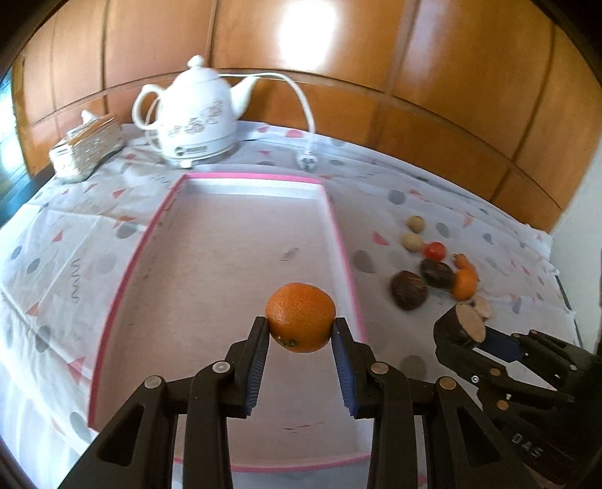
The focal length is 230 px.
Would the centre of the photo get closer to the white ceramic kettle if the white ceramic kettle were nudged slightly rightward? Yes
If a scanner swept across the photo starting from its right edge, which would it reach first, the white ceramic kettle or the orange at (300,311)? The orange
